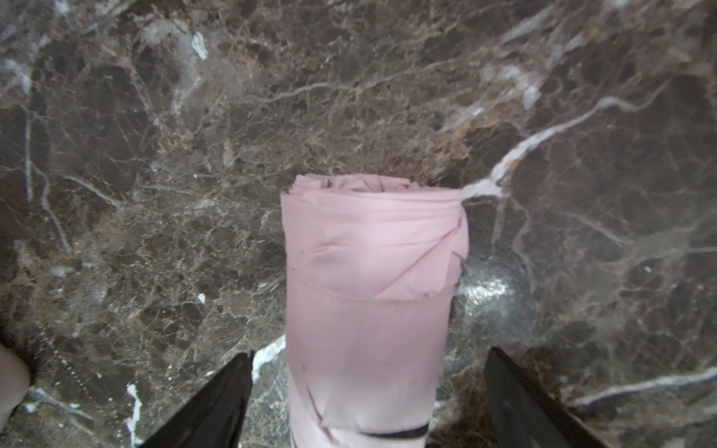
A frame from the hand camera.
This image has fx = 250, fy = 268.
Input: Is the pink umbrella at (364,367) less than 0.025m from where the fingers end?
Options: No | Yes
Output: Yes
